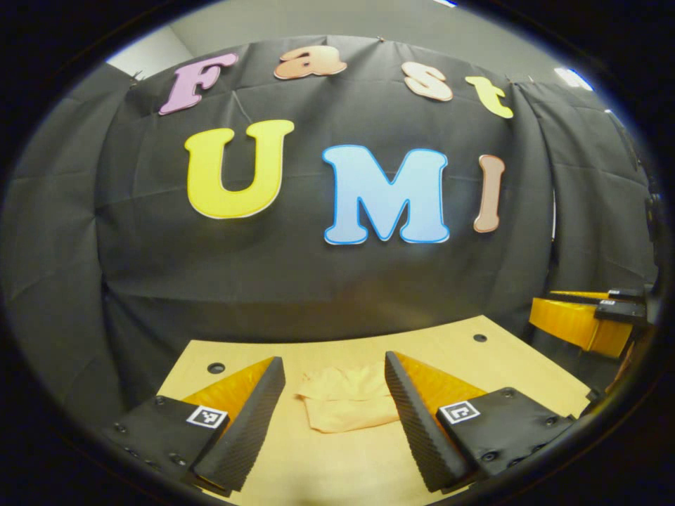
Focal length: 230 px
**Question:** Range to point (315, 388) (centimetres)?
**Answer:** 48.6

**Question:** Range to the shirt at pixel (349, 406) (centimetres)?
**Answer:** 42.2

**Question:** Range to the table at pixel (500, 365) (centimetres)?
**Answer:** 49.0

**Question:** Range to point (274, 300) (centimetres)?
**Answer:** 68.1

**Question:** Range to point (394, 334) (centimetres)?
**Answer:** 78.0

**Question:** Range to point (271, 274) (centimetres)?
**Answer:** 66.9

